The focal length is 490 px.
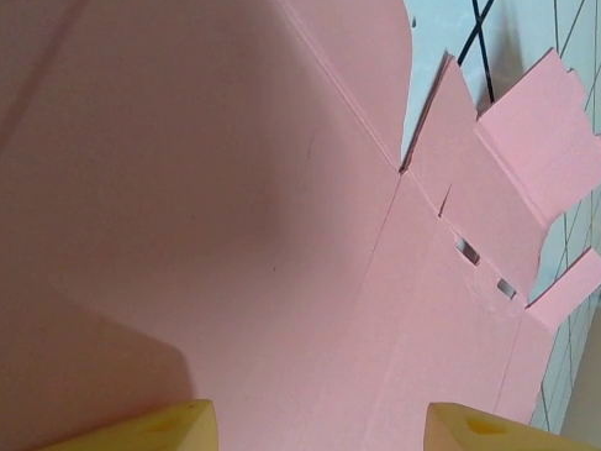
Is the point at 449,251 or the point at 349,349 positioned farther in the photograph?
the point at 449,251

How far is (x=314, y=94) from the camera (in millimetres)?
115

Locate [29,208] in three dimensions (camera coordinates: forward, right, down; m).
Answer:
(0.069, -0.038, -0.002)

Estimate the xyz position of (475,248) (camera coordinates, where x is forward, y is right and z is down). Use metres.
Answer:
(0.221, 0.080, 0.011)

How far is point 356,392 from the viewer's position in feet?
0.504

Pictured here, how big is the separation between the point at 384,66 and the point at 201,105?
0.220 ft

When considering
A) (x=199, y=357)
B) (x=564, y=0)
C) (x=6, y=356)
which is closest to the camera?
(x=6, y=356)

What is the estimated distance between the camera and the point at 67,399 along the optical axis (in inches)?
3.05

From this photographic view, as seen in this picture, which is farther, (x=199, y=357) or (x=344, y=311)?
(x=344, y=311)

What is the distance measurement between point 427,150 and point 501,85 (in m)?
0.079

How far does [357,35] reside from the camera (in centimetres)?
12.5

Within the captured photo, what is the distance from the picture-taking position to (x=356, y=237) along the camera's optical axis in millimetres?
139

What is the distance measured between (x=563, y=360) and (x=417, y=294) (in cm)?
48.7

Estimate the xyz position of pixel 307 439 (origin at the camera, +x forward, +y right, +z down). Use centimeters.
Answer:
(13.6, 0.2, 6.1)

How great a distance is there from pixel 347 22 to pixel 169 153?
61 mm

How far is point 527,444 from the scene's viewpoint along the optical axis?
0.070m

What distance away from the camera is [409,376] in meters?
0.185

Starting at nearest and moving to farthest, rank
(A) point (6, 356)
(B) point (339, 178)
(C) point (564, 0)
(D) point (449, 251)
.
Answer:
(A) point (6, 356)
(B) point (339, 178)
(D) point (449, 251)
(C) point (564, 0)

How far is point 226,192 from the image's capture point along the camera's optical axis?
3.86 inches

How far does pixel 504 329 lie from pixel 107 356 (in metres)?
0.258

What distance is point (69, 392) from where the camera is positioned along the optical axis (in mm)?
78

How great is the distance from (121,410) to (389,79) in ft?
0.356

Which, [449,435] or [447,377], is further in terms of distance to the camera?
[447,377]
